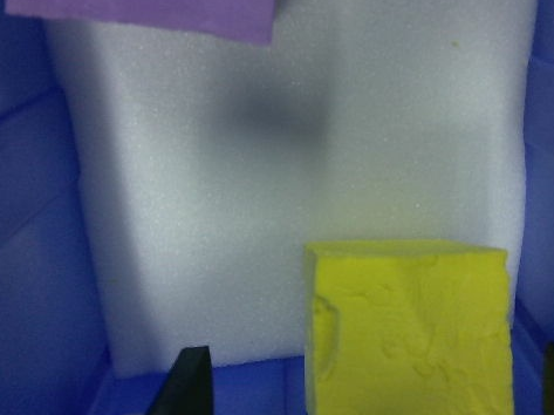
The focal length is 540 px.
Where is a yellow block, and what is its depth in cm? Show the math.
Location: (410, 342)
Edge pixels: (309, 341), (510, 341)
Span in the image = 510 - 309 = 201 px
Real span ≈ 6.0 cm
Depth = focal length · real span / span in the image = 540 · 6.0 / 201 = 16.1 cm
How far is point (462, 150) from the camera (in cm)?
20.9
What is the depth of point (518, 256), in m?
0.23
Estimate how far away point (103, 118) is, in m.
0.19
